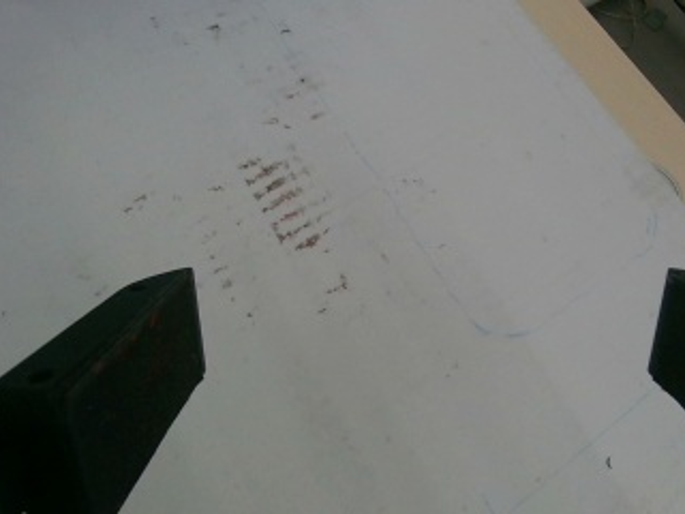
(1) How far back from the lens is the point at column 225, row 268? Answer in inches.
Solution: ~11 in.
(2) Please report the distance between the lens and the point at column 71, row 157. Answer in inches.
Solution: ~12 in.
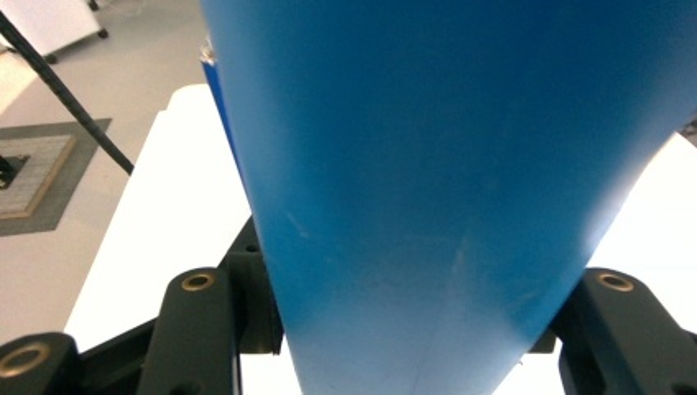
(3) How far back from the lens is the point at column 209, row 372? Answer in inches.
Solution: ~2 in.
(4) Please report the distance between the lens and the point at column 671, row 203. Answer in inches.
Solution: ~12 in.
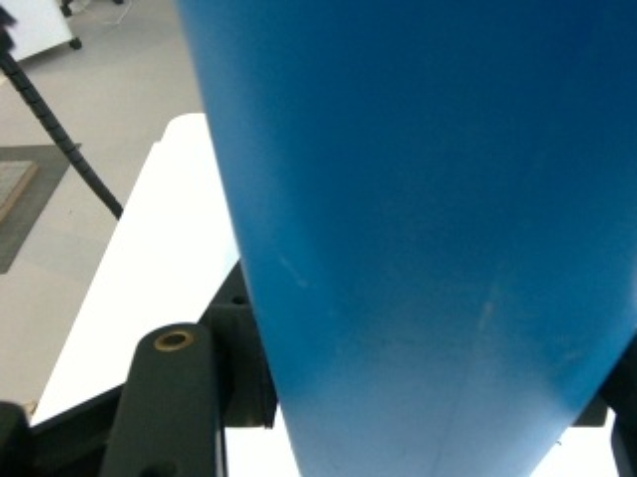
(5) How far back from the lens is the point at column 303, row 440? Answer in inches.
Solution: ~3 in.
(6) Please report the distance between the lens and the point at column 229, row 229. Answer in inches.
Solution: ~14 in.
